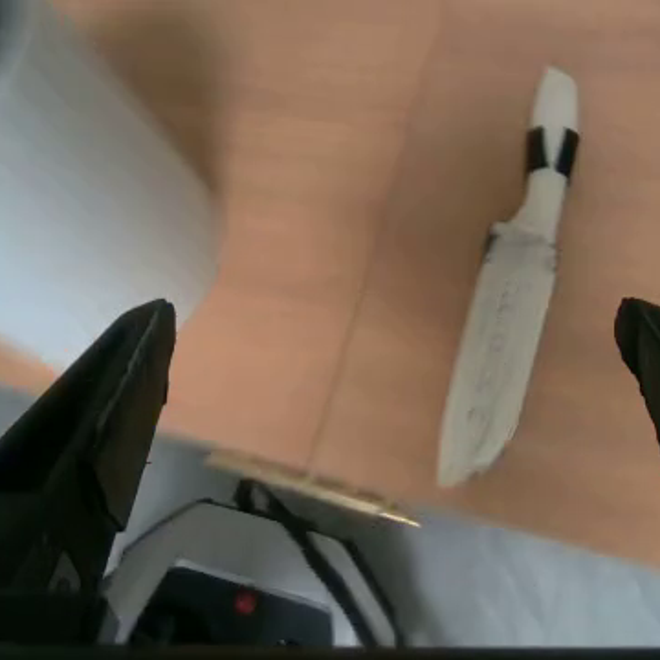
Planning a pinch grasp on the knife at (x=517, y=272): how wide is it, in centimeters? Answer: 4.4cm
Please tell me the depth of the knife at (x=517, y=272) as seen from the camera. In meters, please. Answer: 0.342m
